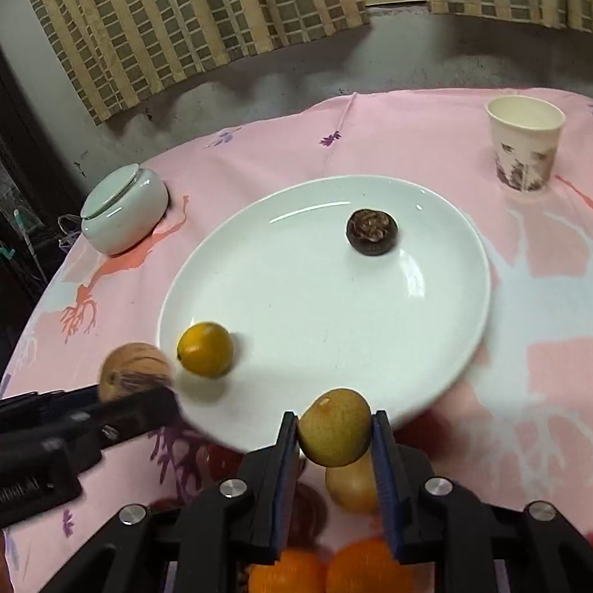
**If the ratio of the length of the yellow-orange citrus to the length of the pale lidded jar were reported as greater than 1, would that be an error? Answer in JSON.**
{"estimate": "yes"}

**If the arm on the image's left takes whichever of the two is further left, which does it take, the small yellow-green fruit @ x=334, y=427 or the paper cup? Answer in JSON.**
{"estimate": "the small yellow-green fruit"}

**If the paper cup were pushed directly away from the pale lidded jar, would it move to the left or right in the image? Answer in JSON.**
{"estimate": "right"}

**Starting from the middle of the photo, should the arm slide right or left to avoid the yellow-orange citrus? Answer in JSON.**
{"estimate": "right"}

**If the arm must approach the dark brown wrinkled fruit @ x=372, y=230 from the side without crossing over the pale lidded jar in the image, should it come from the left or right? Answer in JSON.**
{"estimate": "right"}

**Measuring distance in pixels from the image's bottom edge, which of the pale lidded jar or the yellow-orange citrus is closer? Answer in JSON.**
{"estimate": "the yellow-orange citrus"}

